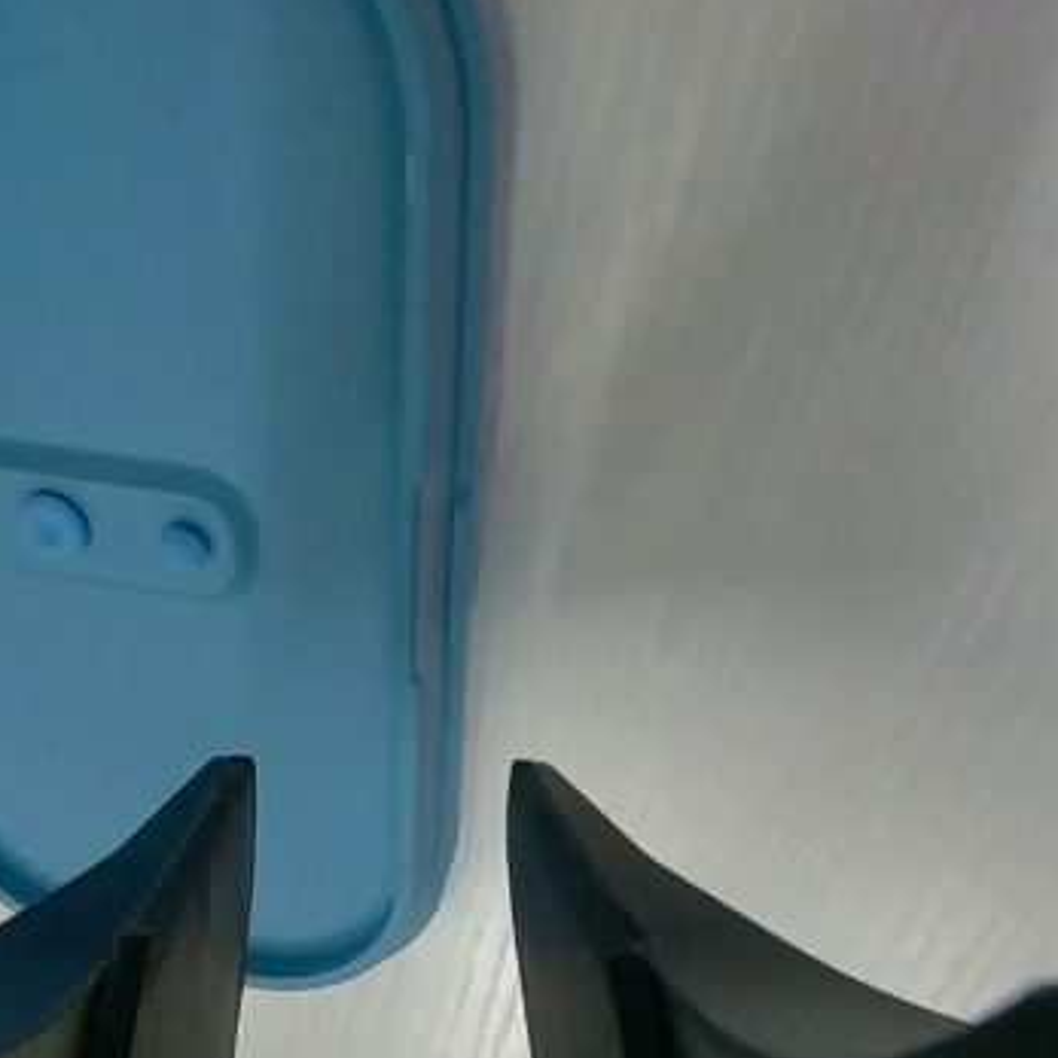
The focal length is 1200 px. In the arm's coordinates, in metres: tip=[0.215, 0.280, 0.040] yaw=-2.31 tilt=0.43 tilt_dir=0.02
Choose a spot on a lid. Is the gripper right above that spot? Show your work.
Lid: at (80, 254)
Where the gripper would land: (440, 668)
Gap right in the image ≈ -0.048 m
Gap up in the image ≈ 0.056 m
Image right, in the arm's axes = (cos(yaw), sin(yaw)) = (cos(-2.31), sin(-2.31)) = (-0.674, -0.739)
Image up, in the arm's axes = (-sin(yaw), cos(yaw)) = (0.739, -0.674)
Move = gap right × image right + gap up × image up = -0.048 × (-0.674, -0.739) + 0.056 × (0.739, -0.674) = (0.074, -0.002) m
Goal = tip + move = (0.215, 0.280) + (0.074, -0.002) = (0.289, 0.278) m
Length of the move = √(0.074² + (-0.002)²) = 0.074 m
Lined up (within 0.02 m)? 0.074 ≥ 0.02, so no
